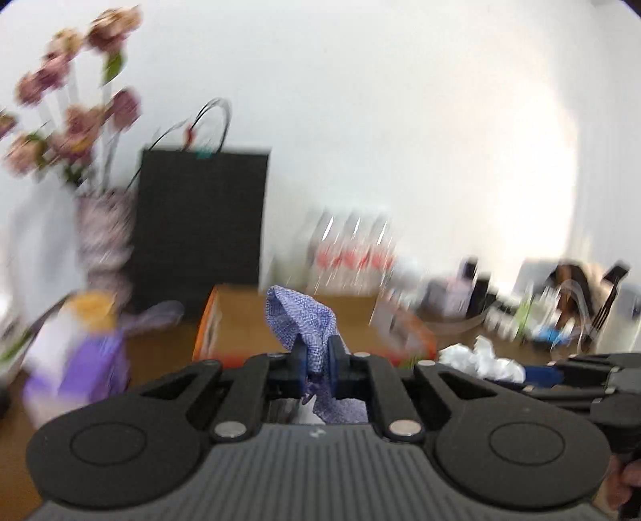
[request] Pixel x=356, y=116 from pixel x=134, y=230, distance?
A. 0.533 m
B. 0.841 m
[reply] A. 0.533 m
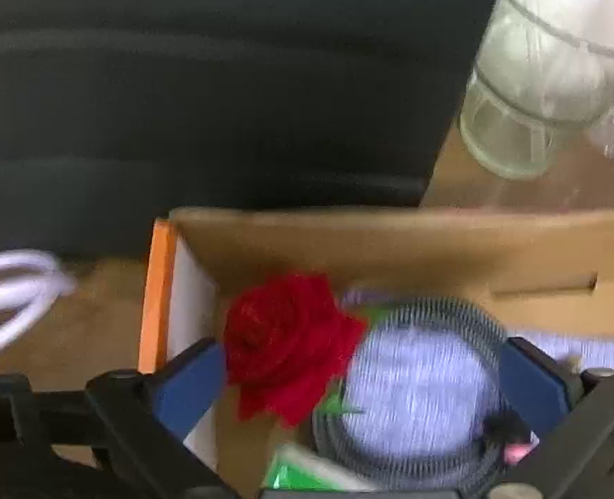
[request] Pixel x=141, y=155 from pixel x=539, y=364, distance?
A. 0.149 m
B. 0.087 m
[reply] A. 0.149 m
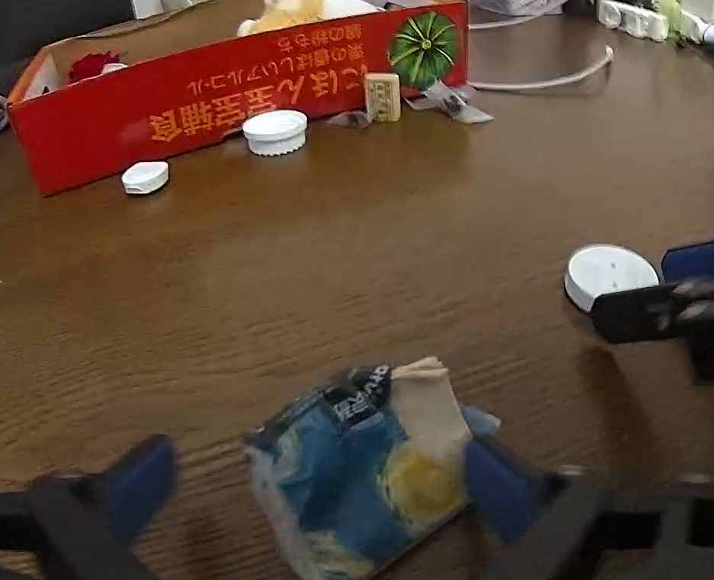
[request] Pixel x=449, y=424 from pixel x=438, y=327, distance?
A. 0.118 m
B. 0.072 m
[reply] B. 0.072 m
